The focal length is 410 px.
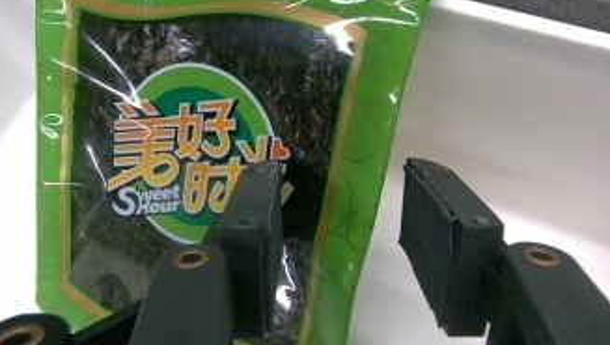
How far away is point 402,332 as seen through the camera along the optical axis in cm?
13.9

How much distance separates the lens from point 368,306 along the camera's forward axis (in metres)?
0.144

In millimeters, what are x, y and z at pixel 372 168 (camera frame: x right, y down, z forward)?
(17, -1, 100)

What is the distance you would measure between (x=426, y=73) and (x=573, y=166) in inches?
2.14

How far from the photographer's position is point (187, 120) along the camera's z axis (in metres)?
0.119

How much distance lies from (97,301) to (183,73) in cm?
7.8

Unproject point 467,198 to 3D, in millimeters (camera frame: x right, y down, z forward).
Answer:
(34, 5, 82)

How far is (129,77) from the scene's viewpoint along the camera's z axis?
0.400ft

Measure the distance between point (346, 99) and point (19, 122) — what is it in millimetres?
167

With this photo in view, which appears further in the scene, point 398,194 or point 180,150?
point 398,194

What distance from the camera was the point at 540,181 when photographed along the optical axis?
13.2 centimetres

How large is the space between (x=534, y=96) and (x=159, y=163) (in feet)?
0.353

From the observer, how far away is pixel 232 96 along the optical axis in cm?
11.5

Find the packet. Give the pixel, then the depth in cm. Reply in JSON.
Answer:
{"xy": [206, 161], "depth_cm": 12.0}

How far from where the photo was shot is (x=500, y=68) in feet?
0.339

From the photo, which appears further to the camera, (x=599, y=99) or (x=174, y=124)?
(x=174, y=124)

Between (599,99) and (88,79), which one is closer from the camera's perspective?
(599,99)

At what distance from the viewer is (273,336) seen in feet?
0.384
